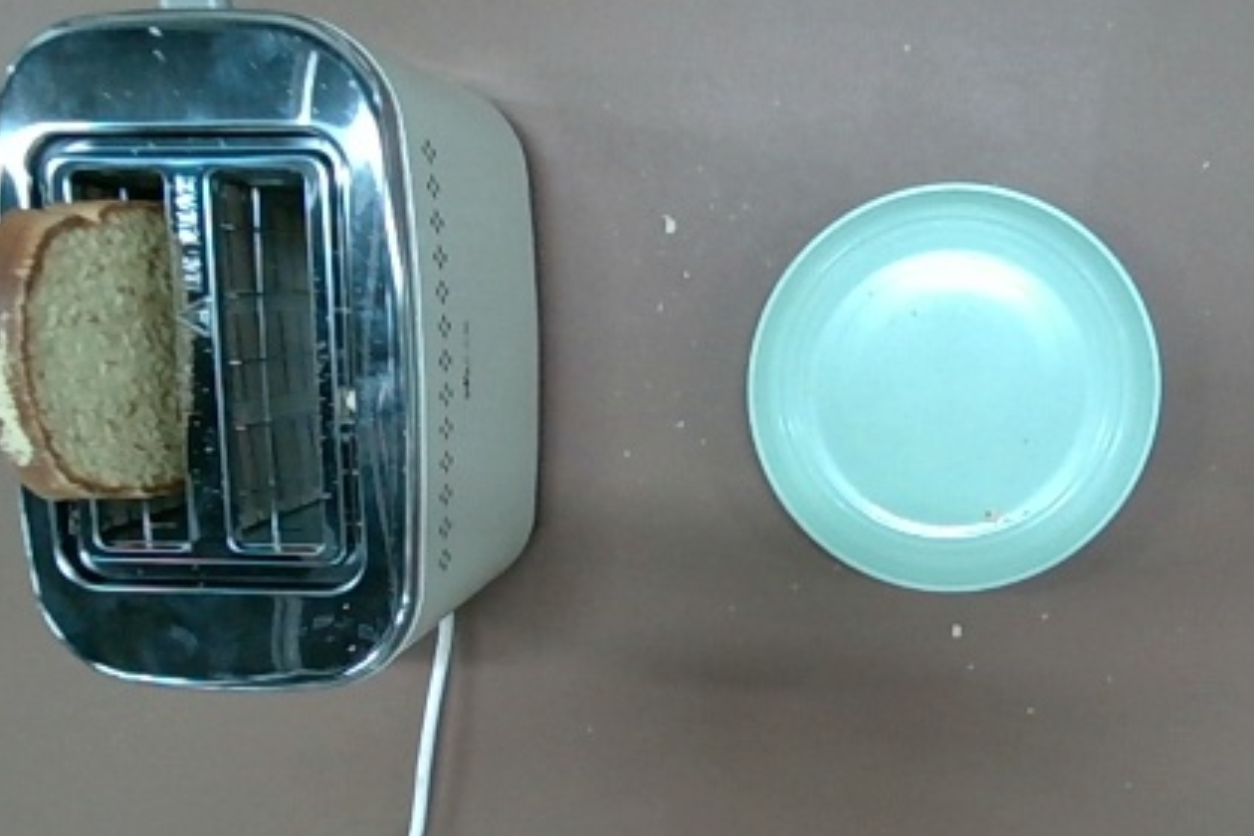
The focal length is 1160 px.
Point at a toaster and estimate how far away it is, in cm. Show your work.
Position in the image: (338, 189)
Edges: (244, 10), (301, 686)
Size in the image = √((301 − 244)² + (686 − 10)²) = 678 px
Physical size ≈ 24.3 cm
Distance = focal length × physical size ÷ size in the image = 1160 × 24.3 ÷ 678 = 41.6 cm
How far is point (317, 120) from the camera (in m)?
0.400
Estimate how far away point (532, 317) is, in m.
0.569
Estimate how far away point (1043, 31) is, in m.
0.559
